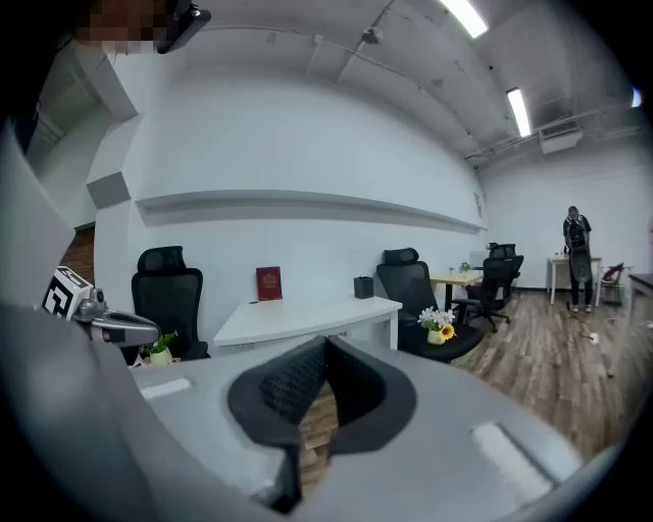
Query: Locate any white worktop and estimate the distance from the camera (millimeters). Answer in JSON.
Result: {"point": [305, 316], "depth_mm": 649}
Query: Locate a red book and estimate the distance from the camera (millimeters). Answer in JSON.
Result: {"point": [268, 283], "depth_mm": 988}
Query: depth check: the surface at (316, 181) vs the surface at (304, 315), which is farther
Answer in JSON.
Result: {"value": "surface at (316, 181)"}
